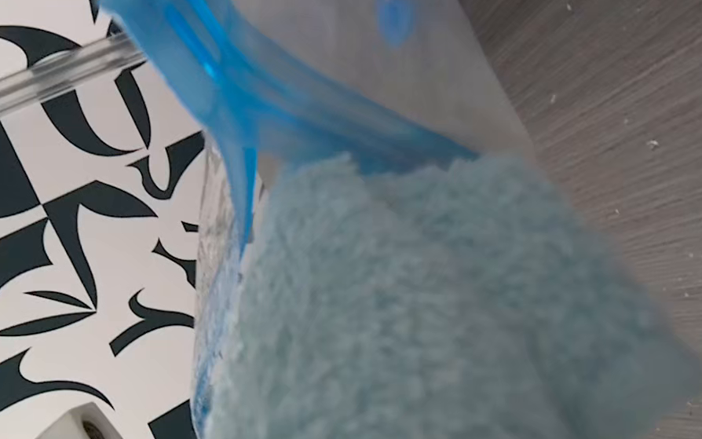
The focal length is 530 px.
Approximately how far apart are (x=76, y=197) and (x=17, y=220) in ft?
0.276

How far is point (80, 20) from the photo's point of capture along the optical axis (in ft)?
2.238

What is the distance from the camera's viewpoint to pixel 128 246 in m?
0.727

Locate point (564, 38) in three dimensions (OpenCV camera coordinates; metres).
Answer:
(0.100, -0.079, 0.285)

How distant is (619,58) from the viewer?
26.7cm

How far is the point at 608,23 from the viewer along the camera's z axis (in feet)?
0.870

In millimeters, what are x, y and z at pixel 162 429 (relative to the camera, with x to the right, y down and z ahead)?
(-266, 276, 689)

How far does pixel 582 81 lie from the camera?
0.287 meters

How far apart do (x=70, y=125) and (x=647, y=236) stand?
72.3 cm

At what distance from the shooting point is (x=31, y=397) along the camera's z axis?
0.636 m

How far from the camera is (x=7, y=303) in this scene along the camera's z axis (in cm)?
65.0

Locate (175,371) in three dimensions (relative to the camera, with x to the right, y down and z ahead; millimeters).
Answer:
(-254, 203, 713)

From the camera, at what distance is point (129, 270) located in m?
0.720

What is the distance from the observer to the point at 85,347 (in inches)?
26.59
